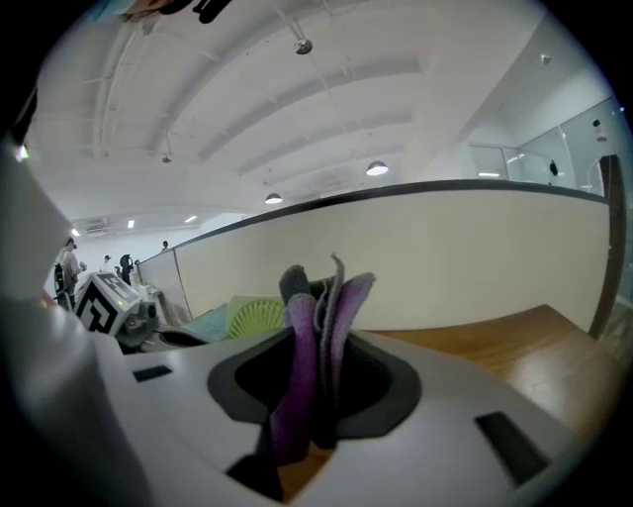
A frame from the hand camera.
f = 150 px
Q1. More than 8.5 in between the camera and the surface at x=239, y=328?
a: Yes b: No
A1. b

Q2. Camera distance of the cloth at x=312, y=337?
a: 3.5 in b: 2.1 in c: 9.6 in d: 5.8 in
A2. a

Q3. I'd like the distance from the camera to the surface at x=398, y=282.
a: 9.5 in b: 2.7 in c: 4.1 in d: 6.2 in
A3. a

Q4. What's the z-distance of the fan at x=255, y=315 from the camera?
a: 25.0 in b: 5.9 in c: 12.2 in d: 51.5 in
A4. b

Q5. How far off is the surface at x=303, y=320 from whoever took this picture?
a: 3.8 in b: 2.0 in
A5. a

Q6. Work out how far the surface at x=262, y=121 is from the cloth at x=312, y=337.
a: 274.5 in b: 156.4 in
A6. b

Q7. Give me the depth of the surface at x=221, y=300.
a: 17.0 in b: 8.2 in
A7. a

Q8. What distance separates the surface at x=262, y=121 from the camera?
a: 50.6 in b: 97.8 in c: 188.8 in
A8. b

